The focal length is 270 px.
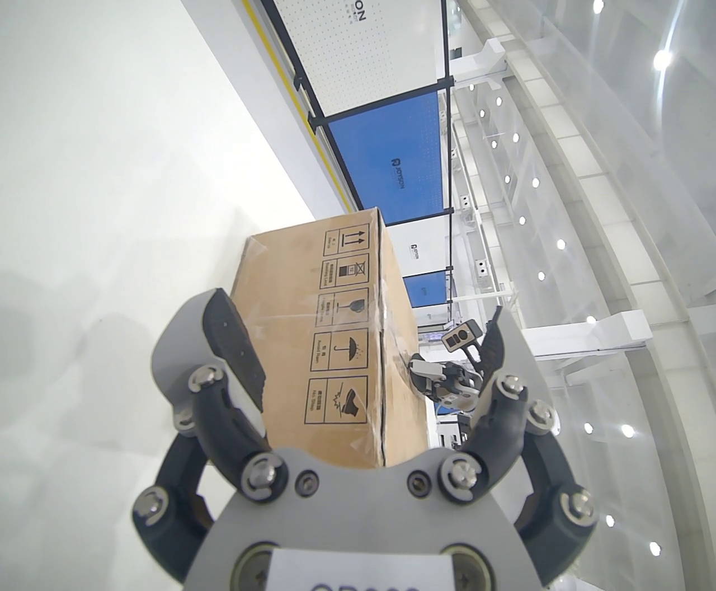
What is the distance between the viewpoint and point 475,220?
663.4 centimetres

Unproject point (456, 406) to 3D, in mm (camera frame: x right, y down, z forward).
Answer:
(145, 174, 414)

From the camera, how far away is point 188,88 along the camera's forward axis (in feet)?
0.833

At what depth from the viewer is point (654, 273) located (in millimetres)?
4105

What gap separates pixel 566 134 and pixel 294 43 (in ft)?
18.843

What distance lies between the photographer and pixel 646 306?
4.042m

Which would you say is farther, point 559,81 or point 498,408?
point 559,81

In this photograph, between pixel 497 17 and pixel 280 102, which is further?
pixel 497 17

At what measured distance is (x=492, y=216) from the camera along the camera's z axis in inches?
273.81

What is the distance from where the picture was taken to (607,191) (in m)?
4.566

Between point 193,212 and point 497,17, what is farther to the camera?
point 497,17

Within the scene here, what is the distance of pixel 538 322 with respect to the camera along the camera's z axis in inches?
233.24

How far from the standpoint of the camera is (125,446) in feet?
0.548

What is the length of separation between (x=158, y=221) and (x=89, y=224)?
0.166 ft

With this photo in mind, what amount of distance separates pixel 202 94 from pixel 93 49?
0.365ft

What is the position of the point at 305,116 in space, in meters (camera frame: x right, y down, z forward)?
(-0.459, -1.413, 2.053)

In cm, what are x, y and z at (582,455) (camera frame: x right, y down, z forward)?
(464.6, 340.7, 531.4)

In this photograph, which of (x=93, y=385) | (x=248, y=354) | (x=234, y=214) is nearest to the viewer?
(x=248, y=354)

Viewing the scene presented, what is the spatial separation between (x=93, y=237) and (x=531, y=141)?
7597 millimetres

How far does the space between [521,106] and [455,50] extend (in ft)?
6.799

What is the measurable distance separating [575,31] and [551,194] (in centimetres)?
305.7

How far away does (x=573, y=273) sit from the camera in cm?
518.0

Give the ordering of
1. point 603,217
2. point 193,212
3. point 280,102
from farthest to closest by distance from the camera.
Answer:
point 603,217 > point 280,102 > point 193,212
